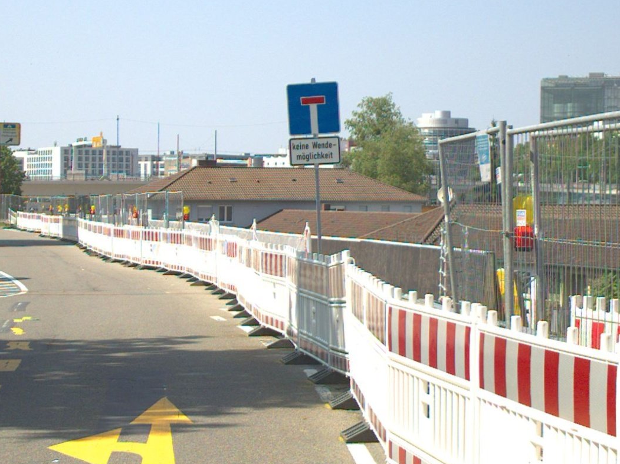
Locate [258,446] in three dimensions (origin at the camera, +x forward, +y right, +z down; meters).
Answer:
(13.35, -0.34, 1.41)

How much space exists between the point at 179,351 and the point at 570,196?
1153 centimetres

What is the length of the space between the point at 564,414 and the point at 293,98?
15393mm

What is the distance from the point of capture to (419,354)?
10746 millimetres

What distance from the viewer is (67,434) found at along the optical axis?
14.2 metres

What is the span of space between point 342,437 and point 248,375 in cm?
492

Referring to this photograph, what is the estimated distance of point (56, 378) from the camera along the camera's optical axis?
60.7ft

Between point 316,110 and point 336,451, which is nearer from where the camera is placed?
point 336,451

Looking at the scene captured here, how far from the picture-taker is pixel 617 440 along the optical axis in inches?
288

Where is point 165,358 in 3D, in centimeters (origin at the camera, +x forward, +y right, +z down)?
(2081, -149, 129)

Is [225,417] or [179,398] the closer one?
[225,417]

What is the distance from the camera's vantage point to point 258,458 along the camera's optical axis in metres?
12.8

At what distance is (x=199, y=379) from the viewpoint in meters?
18.3

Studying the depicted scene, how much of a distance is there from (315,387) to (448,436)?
7.23m

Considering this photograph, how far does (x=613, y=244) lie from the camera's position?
32.6ft

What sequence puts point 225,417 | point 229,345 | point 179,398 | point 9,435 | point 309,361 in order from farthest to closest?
point 229,345 > point 309,361 > point 179,398 > point 225,417 > point 9,435

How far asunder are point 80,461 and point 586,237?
3.97 metres

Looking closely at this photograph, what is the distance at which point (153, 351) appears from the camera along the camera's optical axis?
71.0 feet

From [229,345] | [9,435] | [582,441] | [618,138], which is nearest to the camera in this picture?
[582,441]

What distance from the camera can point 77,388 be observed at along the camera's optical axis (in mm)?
17420

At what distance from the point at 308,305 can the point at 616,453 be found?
14.2 meters

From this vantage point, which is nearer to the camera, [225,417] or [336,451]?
[336,451]

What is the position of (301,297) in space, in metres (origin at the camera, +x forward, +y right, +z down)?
(22.50, -0.09, 0.73)
